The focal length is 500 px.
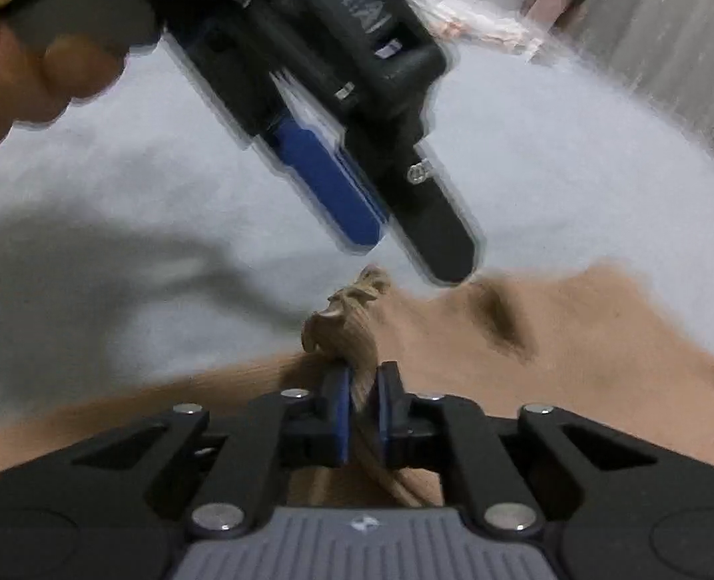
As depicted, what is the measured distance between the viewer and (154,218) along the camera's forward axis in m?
0.233

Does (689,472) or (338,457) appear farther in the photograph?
(338,457)

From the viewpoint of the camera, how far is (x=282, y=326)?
0.678 feet

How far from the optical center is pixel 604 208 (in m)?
0.412

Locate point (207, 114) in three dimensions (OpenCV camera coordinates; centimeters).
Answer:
(-10.8, -12.4, 32.9)

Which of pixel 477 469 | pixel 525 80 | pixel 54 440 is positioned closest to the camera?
pixel 477 469

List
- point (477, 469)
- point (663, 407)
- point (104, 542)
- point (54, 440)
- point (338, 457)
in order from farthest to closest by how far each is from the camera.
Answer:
point (663, 407)
point (54, 440)
point (338, 457)
point (477, 469)
point (104, 542)

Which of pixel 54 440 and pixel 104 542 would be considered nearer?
pixel 104 542

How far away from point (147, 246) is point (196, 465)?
16.2 centimetres

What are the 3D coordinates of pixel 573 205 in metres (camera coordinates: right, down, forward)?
(0.184, -0.070, 0.391)

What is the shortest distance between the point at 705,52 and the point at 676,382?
232.5cm

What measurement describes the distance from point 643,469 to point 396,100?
10.2 cm

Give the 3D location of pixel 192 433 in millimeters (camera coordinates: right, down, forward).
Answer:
(-29, 26, 83)

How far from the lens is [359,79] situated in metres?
0.120

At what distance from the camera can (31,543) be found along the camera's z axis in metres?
0.046

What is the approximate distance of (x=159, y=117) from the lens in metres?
0.308

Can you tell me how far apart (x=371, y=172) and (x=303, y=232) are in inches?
4.19

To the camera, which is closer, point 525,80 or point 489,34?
point 525,80

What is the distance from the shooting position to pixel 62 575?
0.140 feet

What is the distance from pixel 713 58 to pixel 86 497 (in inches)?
100.02

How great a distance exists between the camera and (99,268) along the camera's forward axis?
0.198 metres

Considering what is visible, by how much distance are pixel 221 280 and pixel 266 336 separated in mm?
36

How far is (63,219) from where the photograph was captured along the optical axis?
0.698 feet
